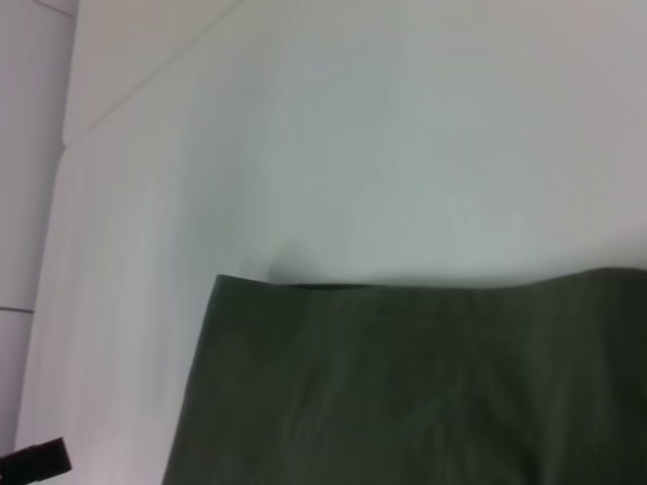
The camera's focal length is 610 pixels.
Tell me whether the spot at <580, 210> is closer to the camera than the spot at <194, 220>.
Yes

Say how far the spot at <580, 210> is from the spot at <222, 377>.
~8.6 in

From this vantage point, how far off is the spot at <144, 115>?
~21.8 in

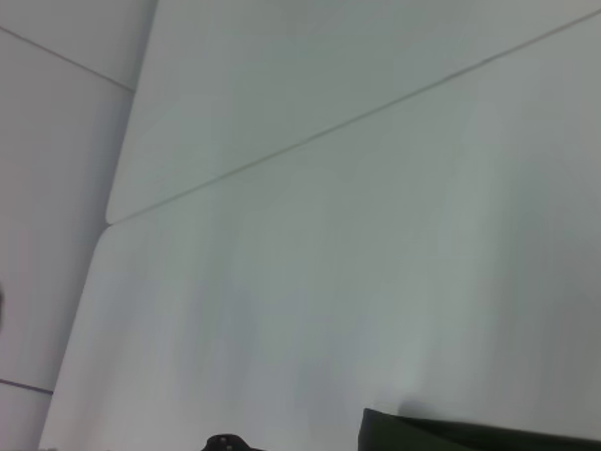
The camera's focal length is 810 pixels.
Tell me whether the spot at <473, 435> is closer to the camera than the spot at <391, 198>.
Yes

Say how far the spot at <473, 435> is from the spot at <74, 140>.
~29.0 in

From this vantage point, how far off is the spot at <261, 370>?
~23.0 in

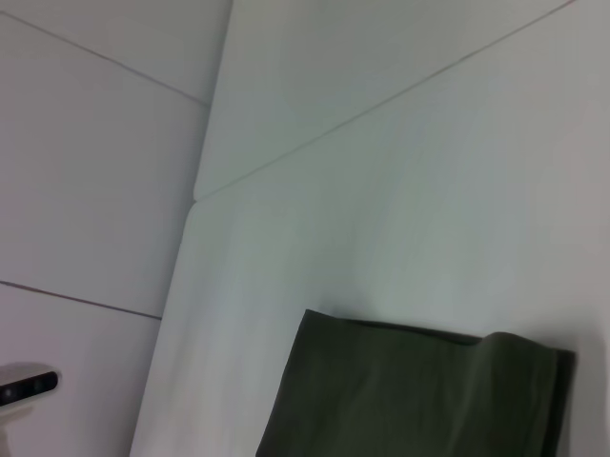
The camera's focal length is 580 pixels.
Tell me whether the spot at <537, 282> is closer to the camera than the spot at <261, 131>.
Yes

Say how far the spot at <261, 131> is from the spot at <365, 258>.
~13.9 in

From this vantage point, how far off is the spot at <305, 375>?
~20.3 in

